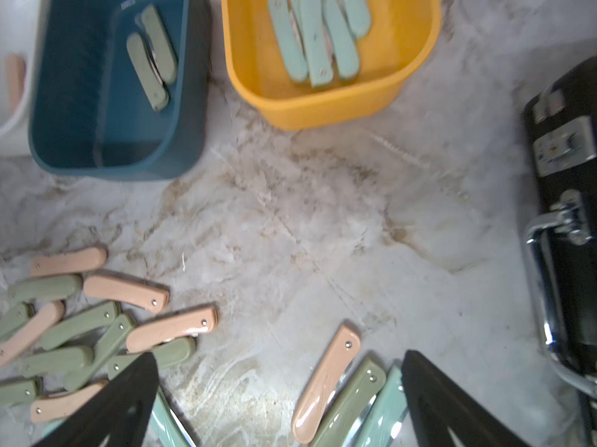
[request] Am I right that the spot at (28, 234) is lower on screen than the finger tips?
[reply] No.
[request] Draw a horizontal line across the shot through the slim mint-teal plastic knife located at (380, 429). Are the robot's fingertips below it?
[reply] No.
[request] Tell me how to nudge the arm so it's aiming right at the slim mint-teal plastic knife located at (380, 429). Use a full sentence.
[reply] Aiming the tool tip at the slim mint-teal plastic knife located at (380, 429) without moving forward requires 7.9 cm right and 14.3 cm down.
